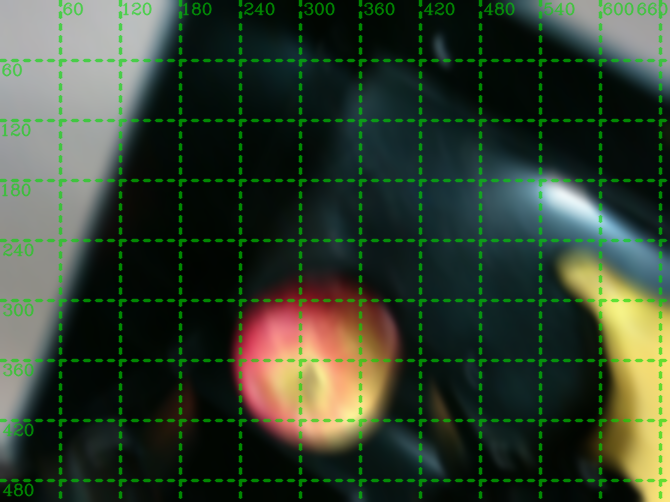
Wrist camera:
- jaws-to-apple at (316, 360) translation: 0.2 centimetres to the right, then 2.2 centimetres up, then 0.5 centimetres back.
